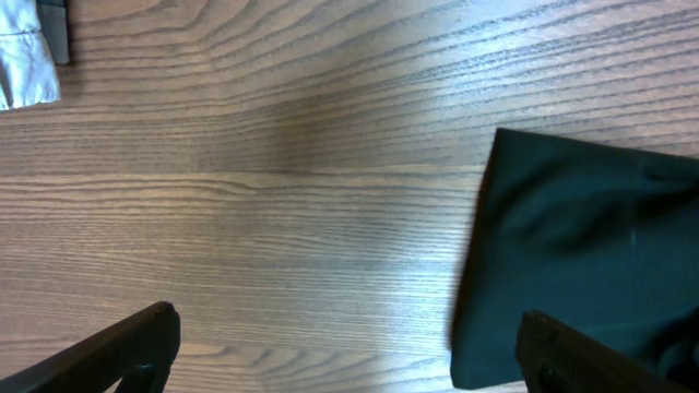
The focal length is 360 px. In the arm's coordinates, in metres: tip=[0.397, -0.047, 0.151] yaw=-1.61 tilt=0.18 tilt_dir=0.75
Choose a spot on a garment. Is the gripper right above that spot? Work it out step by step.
Garment: pixel (30, 87)
Spot straight below the gripper: (379, 172)
Offset right in the picture ≈ -0.204 m
Offset up in the picture ≈ 0.054 m
Picture right, in the arm's axes = (cos(yaw), sin(yaw)) = (cos(-1.61), sin(-1.61)) = (-0.039, -0.999)
Picture up, in the arm's axes = (-sin(yaw), cos(yaw)) = (0.999, -0.039)
Move = offset right × picture right + offset up × picture up = -0.204 × (-0.039, -0.999) + 0.054 × (0.999, -0.039) = (0.062, 0.202) m
New position = tip + move = (0.397, -0.047) + (0.062, 0.202) = (0.459, 0.155) m
Length of the move = √(0.062² + 0.202²) = 0.211 m
Lined up (within 0.02 m)? 0.211 ≥ 0.02, so no
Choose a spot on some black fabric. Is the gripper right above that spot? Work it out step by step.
Black fabric: pixel (583, 252)
Spot straight below the gripper: (379, 172)
Offset right in the picture ≈ 0.142 m
Offset up in the picture ≈ -0.049 m
Picture right, in the arm's axes = (cos(yaw), sin(yaw)) = (cos(-1.61), sin(-1.61)) = (-0.039, -0.999)
Picture up, in the arm's axes = (-sin(yaw), cos(yaw)) = (0.999, -0.039)
Move = offset right × picture right + offset up × picture up = 0.142 × (-0.039, -0.999) + (-0.049) × (0.999, -0.039) = (-0.054, -0.140) m
New position = tip + move = (0.397, -0.047) + (-0.054, -0.140) = (0.343, -0.187) m
Length of the move = √((-0.054)² + (-0.140)²) = 0.150 m
Lined up (within 0.02 m)? 0.150 ≥ 0.02, so no
